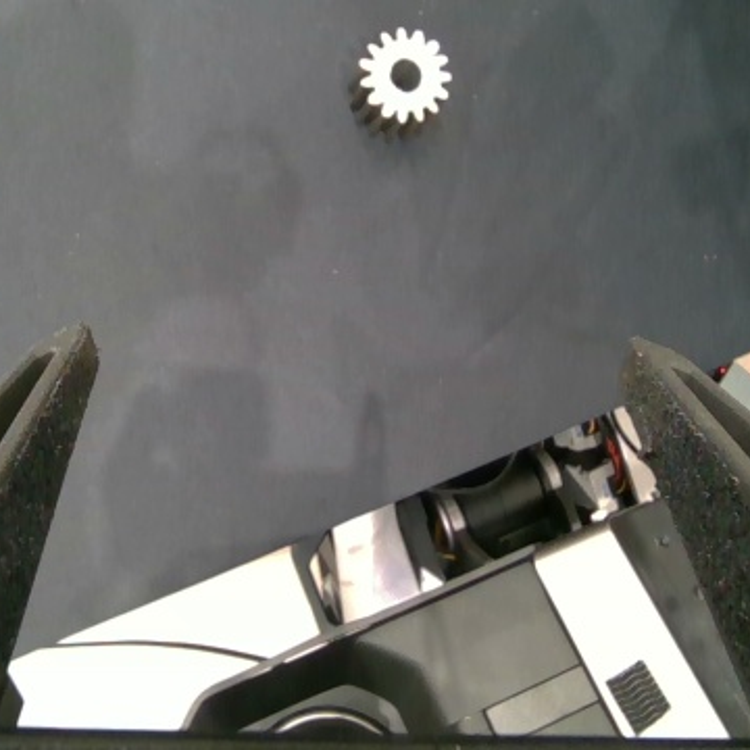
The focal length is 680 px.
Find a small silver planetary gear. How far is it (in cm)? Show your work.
Pixel: (401, 84)
Opposite edges: (361, 73), (447, 90)
Size in the image = √((447 − 361)² + (90 − 73)²) = 88 px
Physical size ≈ 4.0 cm
Distance = focal length × physical size / size in the image = 680 × 4.0 / 88 = 30.9 cm
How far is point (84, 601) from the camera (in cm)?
31.6
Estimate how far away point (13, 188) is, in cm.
30.4
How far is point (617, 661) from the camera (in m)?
0.367
